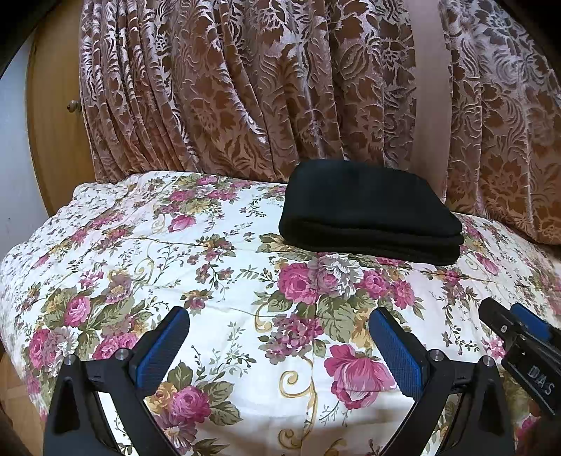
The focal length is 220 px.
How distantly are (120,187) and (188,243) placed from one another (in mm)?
473

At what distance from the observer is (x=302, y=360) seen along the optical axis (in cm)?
16.9

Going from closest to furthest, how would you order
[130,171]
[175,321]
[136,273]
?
[175,321] < [136,273] < [130,171]

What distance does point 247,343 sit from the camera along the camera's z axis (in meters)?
0.183

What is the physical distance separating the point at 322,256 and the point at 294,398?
0.617 feet

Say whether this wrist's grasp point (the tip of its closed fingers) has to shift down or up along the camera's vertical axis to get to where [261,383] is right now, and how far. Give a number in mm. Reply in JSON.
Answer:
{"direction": "down", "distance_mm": 80}

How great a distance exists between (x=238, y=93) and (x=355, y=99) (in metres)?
0.260

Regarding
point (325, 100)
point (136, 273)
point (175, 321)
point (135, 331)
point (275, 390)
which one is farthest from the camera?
point (325, 100)

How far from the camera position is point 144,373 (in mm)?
56

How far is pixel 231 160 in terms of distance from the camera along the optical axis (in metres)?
0.533

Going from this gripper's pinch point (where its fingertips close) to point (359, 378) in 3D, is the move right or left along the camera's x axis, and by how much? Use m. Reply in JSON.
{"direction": "right", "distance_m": 0.071}

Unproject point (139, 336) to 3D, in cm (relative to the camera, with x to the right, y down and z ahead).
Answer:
(-14.7, 9.7, 17.7)

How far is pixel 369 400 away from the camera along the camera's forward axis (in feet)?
0.432

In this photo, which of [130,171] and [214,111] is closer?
[214,111]

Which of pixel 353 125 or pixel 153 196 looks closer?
pixel 353 125

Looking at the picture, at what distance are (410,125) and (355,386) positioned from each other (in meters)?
0.509

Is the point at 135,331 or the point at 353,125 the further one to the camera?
the point at 353,125

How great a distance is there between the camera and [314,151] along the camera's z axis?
470 mm

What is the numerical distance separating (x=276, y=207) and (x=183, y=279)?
22.1 centimetres

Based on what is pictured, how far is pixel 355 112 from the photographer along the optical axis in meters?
0.383

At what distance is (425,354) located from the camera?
0.202ft

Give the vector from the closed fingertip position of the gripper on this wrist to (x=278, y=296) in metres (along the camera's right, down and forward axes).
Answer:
(0.001, 0.023, 0.102)

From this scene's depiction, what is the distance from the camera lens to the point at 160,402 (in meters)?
0.123

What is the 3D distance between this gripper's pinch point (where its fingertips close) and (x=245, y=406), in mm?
97

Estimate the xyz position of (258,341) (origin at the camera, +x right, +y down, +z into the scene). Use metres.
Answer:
(-0.018, 0.090, 0.186)

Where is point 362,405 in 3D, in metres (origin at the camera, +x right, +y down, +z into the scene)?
(0.068, 0.132, 0.129)

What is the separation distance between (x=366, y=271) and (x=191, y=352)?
219 millimetres
